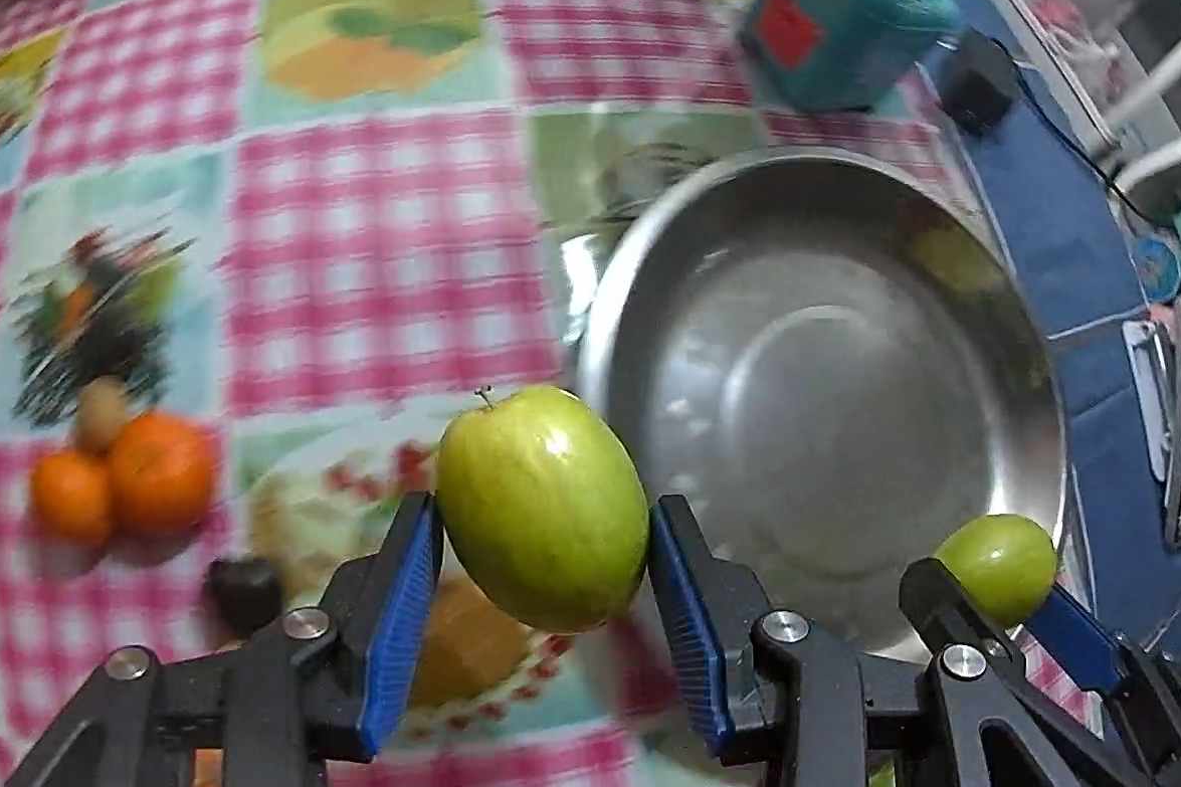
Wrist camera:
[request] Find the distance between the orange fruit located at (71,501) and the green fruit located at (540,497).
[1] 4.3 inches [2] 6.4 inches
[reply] [2] 6.4 inches
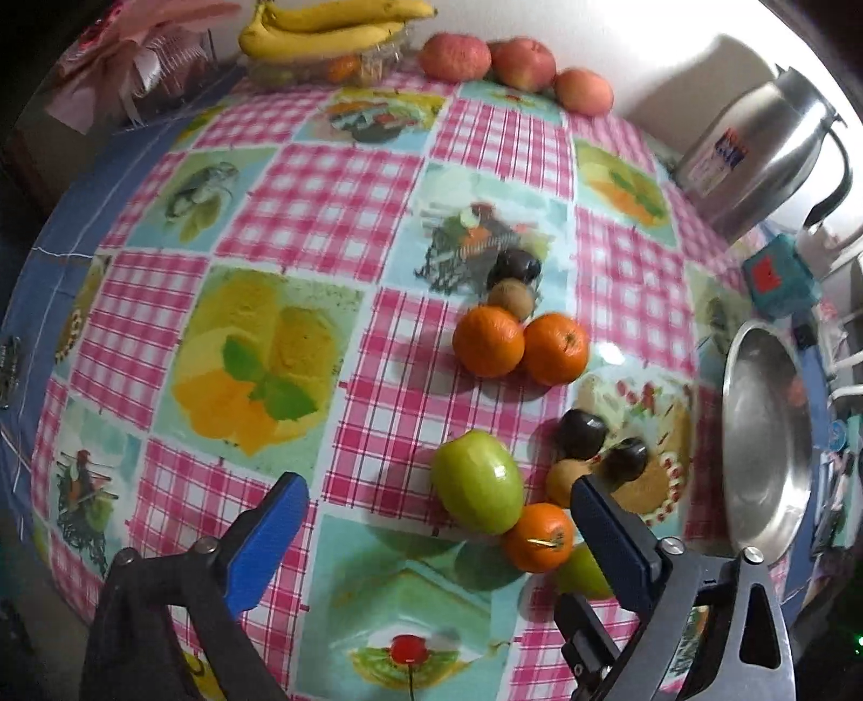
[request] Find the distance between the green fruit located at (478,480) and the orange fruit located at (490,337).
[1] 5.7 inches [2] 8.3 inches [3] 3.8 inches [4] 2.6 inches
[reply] [4] 2.6 inches
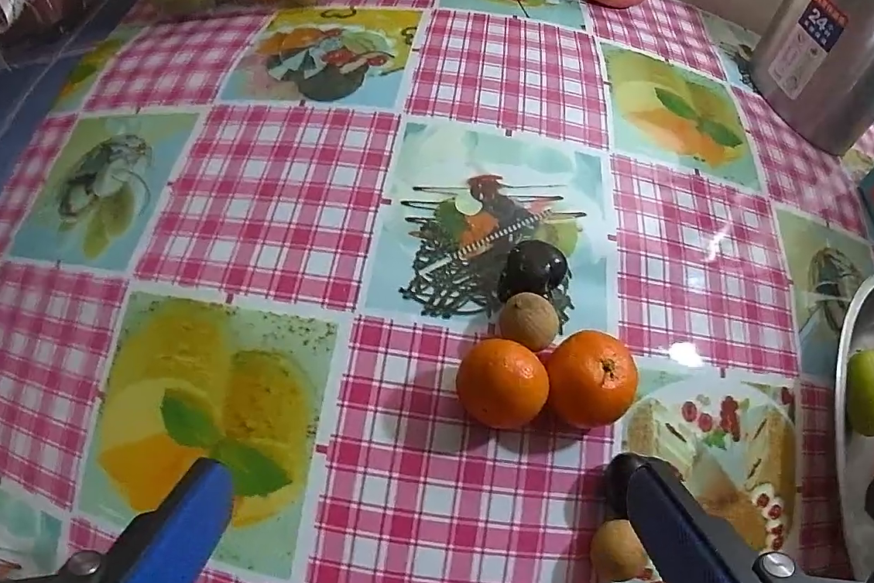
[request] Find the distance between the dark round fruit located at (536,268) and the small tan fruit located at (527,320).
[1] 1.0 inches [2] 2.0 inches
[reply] [1] 1.0 inches
